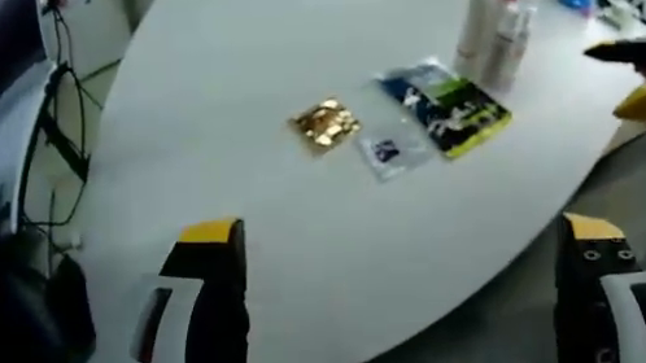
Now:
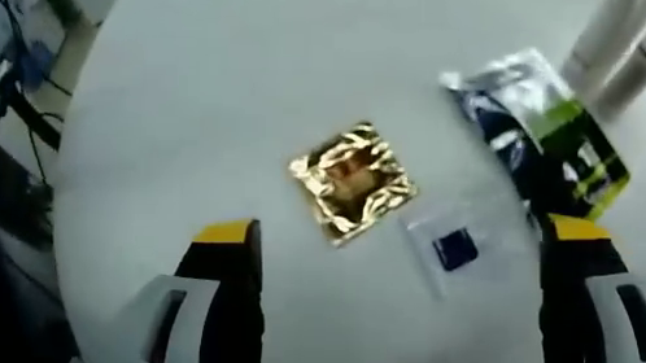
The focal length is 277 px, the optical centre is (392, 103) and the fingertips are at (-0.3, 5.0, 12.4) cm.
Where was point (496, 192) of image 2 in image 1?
[411, 127]
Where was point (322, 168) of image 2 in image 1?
[308, 120]
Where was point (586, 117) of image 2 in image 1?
[471, 86]
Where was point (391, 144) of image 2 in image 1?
[347, 106]
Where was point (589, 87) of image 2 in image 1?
[474, 70]
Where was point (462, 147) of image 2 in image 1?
[390, 109]
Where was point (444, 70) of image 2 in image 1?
[376, 71]
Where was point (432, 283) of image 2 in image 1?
[374, 168]
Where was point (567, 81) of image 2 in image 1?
[457, 70]
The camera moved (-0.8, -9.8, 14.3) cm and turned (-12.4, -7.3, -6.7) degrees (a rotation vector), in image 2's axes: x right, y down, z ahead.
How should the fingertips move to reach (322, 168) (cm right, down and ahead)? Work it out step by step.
In image 1: (308, 120)
Lens distortion: small
With the camera's turn undone = (308, 120) rotated by (12.4, 7.3, 6.7) degrees = (347, 52)
Parallax in y = 52 - 168 = -116 px
Pixels from centre = 52 - 103 = -51 px
Depth = (focal length * move down - pixels from centre * move ahead) / parallax = (277 * (-9.8) - (-51) * 14.3) / (-116) = (-2714.6 - (-729.3)) / (-116) = -1985.3 / (-116) = 17.1 cm
Right of the camera ≈ -4.5 cm
Down from the camera ≈ 4.2 cm
Offset = (right, down, depth) - fingertips = (-4.5, 4.2, 17.1) - (-0.3, 5.0, 12.4) = (-4.2, -0.8, 4.7) cm
Would closing now pinch that exact spot? no
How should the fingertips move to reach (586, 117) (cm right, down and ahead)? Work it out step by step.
In image 1: (471, 86)
Lens distortion: large, but it mostly cancels out here
With the camera's turn undone = (471, 86) rotated by (12.4, 7.3, 6.7) degrees = (520, 34)
Parallax in y = 34 - 117 = -83 px
Pixels from centre = 34 - 103 = -69 px
Depth = (focal length * move down - pixels from centre * move ahead) / parallax = (277 * (-9.8) - (-69) * 14.3) / (-83) = (-2714.6 - (-986.7)) / (-83) = -1727.9 / (-83) = 20.8 cm
Right of the camera ≈ 17.9 cm
Down from the camera ≈ 1.2 cm
Offset = (right, down, depth) - fingertips = (17.9, 1.2, 20.8) - (-0.3, 5.0, 12.4) = (18.2, -3.8, 8.4) cm
Would closing now pinch that exact spot? no
